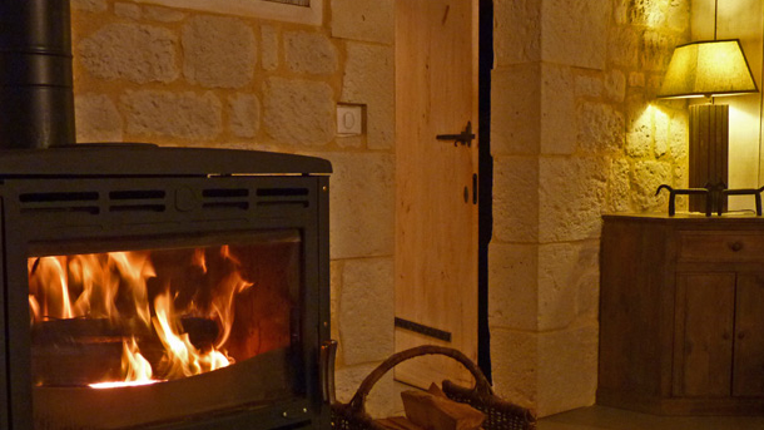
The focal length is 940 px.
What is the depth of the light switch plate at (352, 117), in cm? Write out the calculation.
Edges: (350, 103), (350, 136)
True size ≈ 10.0 cm
Size in pixels = 136 − 103 = 33 px
Distance = focal length × true size / size in pixels = 940 × 10.0 / 33 = 284.8 cm
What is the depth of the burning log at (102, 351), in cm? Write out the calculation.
Edges: (31, 349), (216, 342)
True size ≈ 34.7 cm
Size in pixels = √((216 − 31)² + (349 − 342)²) = 185 px
Distance = focal length × true size / size in pixels = 940 × 34.7 / 185 = 176.3 cm
